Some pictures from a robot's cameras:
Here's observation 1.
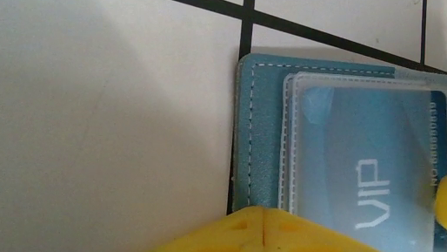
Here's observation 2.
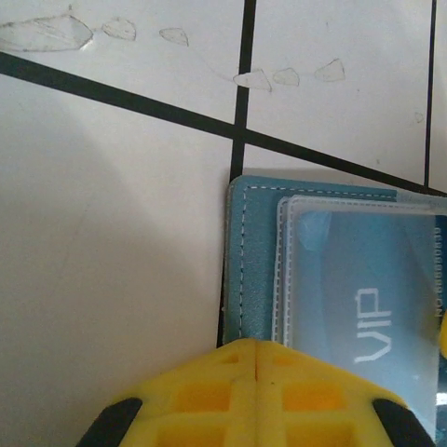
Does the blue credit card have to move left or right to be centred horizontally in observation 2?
left
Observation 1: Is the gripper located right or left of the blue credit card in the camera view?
left
